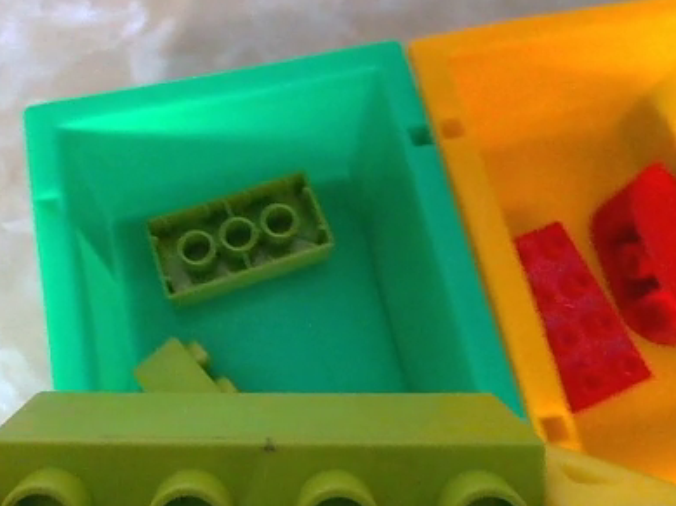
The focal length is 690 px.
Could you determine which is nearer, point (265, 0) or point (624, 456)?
point (624, 456)

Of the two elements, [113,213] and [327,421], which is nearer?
[327,421]

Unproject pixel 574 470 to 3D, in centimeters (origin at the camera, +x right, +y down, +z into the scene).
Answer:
(2.8, 2.6, 8.7)

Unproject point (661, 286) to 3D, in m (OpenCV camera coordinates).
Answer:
(0.111, 0.011, 0.250)

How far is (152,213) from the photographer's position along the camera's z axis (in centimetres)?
26.0

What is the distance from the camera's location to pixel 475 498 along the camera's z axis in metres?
0.078

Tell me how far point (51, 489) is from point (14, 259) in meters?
0.213

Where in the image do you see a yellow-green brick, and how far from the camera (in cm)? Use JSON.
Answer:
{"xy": [266, 473], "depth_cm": 7.7}

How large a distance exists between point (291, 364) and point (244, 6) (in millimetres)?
166

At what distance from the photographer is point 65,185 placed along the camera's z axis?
7.56 inches

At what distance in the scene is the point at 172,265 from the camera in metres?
0.251

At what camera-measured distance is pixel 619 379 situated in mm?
251

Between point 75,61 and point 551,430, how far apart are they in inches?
9.46

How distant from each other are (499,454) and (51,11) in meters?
0.296

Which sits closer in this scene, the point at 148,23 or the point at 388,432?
the point at 388,432

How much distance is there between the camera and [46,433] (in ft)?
0.250

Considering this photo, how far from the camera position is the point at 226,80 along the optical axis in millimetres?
206

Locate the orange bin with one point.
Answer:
(478, 138)

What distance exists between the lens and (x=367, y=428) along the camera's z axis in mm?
83
